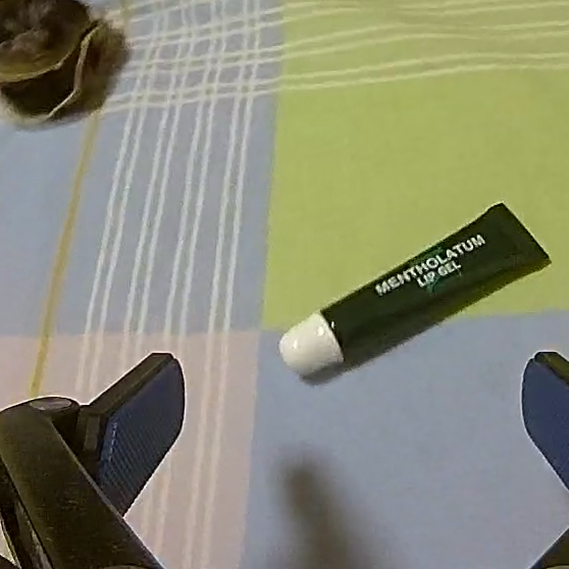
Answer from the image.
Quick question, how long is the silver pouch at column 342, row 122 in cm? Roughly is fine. I don't see any silver pouch in this image.
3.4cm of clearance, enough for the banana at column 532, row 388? I don't see a banana.
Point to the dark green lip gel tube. column 415, row 290
